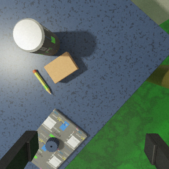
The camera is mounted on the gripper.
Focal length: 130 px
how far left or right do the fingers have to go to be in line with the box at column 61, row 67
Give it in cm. Left 8.4 cm.
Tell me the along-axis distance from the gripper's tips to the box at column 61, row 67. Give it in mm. 256 mm.
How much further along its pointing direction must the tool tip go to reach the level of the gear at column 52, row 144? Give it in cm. 24.3 cm.
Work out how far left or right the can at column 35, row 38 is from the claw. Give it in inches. Left 4.4 in.
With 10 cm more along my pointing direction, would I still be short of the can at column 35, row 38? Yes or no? Yes.
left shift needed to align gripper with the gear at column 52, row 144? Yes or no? Yes.
